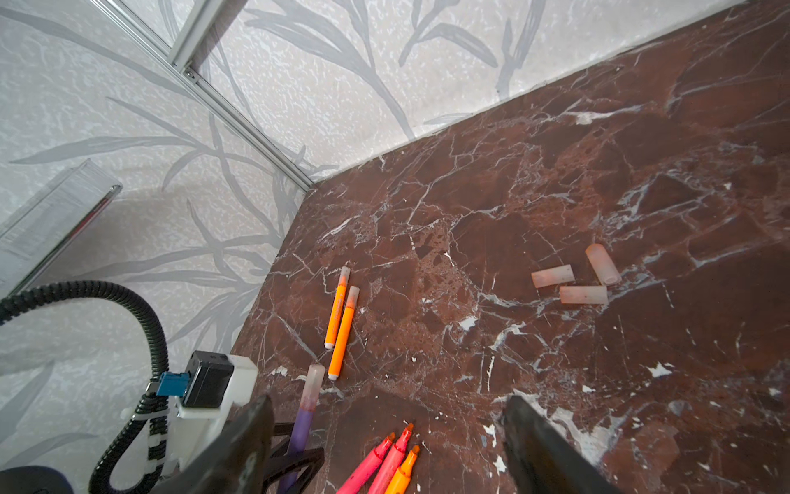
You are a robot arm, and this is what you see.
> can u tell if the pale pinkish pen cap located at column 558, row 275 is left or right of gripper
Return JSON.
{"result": "right"}
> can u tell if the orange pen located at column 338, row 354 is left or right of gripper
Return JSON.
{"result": "left"}
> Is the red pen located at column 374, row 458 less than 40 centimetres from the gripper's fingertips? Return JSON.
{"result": true}
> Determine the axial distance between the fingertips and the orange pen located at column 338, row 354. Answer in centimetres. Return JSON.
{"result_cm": 23.6}
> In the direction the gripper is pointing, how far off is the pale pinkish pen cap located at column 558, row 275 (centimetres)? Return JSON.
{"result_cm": 17.3}
